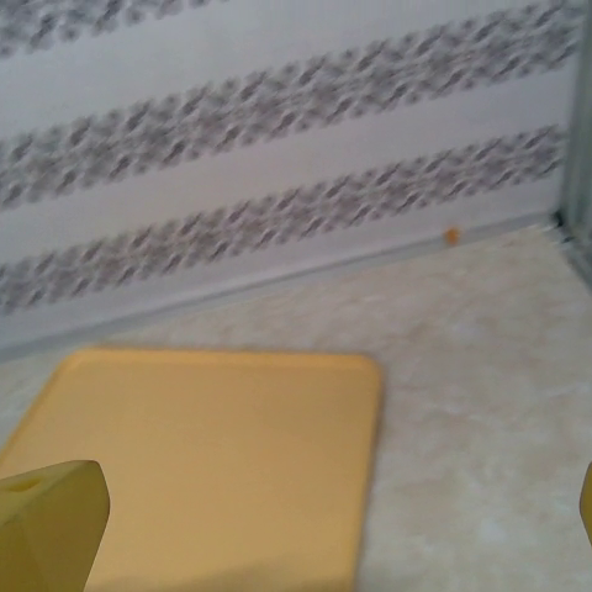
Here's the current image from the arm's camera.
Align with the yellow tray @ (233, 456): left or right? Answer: left
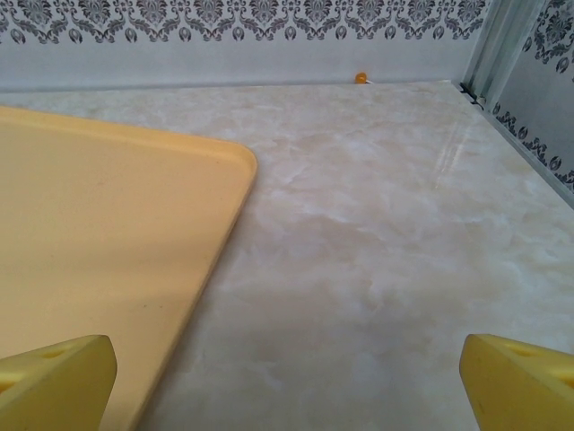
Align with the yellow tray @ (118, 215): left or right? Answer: left
